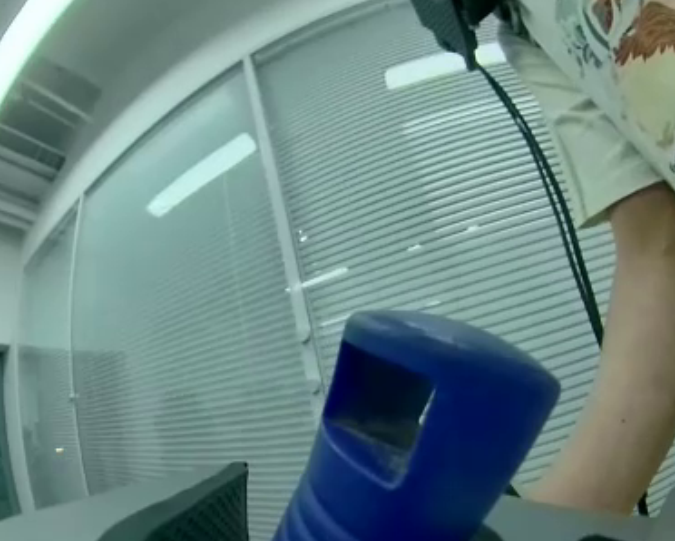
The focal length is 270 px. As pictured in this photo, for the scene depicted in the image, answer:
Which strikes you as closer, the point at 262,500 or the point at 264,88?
the point at 262,500

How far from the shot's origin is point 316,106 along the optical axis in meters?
0.94

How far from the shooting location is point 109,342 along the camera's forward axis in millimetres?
914

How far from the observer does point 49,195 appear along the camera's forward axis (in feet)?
5.76

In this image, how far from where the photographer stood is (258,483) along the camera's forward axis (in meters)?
0.58

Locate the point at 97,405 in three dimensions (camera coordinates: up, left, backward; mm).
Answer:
(-570, 1079, -845)

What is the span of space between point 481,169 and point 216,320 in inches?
33.72

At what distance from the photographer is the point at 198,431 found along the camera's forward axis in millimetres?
677

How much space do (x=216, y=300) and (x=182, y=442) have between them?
0.49 meters

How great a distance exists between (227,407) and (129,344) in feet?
1.84

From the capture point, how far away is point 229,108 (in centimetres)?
108.7

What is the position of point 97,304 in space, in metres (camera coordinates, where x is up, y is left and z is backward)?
(-0.111, 1.148, -1.019)

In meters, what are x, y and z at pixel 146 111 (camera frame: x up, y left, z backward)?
(1.052, 1.121, -1.399)

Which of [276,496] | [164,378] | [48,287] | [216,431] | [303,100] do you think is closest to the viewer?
[276,496]

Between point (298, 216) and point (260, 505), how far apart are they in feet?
2.76

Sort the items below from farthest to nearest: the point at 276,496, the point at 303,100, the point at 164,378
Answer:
1. the point at 303,100
2. the point at 164,378
3. the point at 276,496

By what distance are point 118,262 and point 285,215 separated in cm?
87.9

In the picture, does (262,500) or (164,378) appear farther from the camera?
(164,378)

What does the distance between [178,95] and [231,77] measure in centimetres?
39.2

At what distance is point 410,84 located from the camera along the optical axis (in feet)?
2.81

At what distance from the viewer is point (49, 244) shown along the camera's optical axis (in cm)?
146.5

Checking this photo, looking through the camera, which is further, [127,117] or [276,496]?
[127,117]

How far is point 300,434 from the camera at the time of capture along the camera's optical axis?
599 mm
